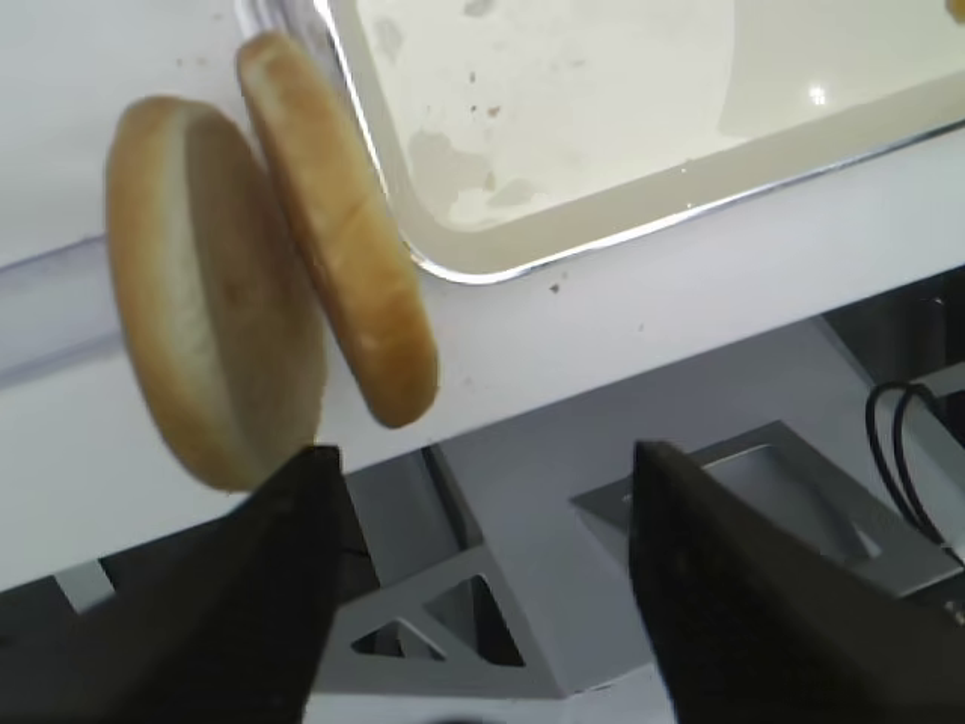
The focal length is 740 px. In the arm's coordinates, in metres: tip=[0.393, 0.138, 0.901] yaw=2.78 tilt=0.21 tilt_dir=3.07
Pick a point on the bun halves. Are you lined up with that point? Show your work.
Bun halves: pixel (273, 272)
Going straight down, the gripper lands at: (447, 395)
Error right in the picture ≈ -0.037 m
Error up in the picture ≈ 0.020 m
Picture right, in the arm's axes = (cos(yaw), sin(yaw)) = (cos(2.78), sin(2.78)) = (-0.935, 0.354)
Picture up, in the arm's axes = (-sin(yaw), cos(yaw)) = (-0.354, -0.935)
Move = error right · picture right + error up · picture up = -0.037 · (-0.935, 0.354) + 0.020 · (-0.354, -0.935) = (0.028, -0.032) m
New position = tip + move = (0.393, 0.138) + (0.028, -0.032) = (0.421, 0.106) m
Length of the move = √(0.028² + (-0.032)²) = 0.043 m
Lined up (within 0.02 m)? 0.043 ≥ 0.02, so no
